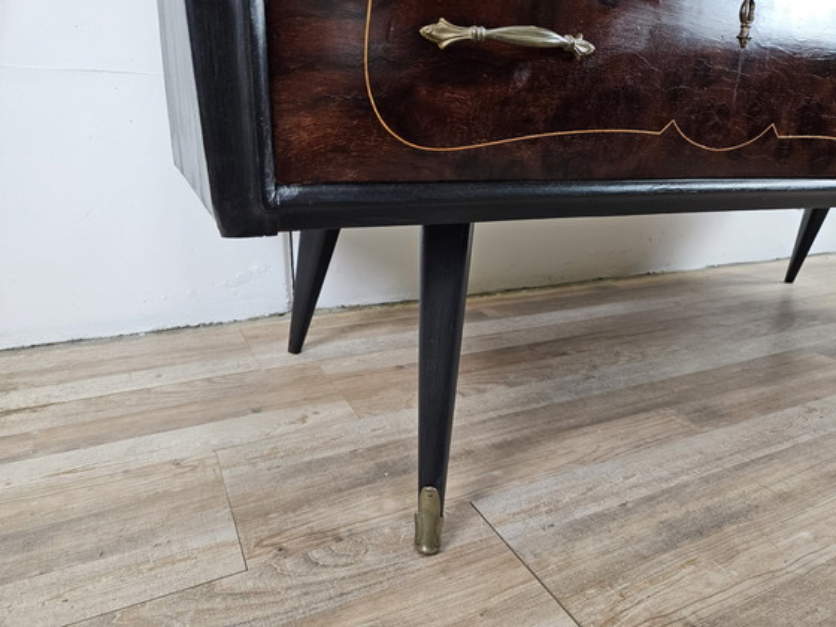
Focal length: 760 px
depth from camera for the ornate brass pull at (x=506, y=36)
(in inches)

Maybe 20 inches.

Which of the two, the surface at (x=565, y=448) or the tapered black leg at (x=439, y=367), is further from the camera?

I'd go with the surface at (x=565, y=448).

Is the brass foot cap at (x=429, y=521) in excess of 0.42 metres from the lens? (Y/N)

Y.

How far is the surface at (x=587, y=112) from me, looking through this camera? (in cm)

I'd estimate 56 centimetres.

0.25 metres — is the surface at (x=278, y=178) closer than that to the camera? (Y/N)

N.

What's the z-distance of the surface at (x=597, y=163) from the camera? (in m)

Roughly 0.58 metres.

